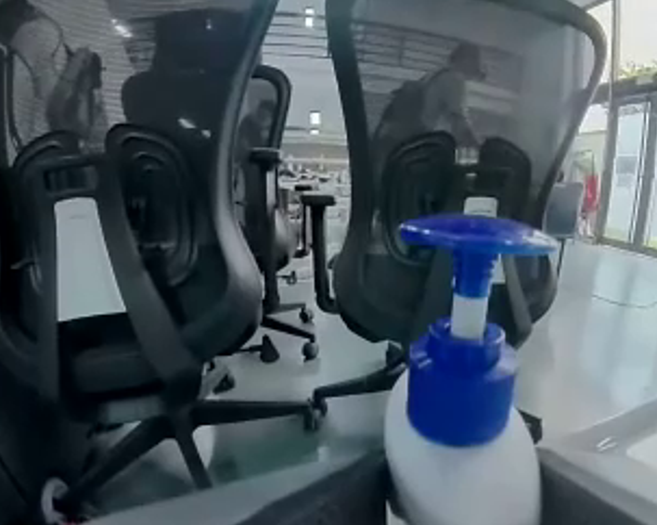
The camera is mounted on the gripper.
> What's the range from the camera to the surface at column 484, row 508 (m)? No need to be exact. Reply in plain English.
It's about 0.07 m away.
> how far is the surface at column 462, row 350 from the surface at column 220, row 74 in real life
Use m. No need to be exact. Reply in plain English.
Roughly 0.52 m in a straight line.
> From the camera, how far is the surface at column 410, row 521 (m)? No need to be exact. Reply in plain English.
0.08 m or so.
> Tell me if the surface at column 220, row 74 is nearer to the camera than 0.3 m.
nope
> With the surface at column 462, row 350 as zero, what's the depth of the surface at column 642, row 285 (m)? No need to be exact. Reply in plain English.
Roughly 1.92 m.
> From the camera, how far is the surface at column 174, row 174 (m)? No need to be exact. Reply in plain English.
About 0.51 m.
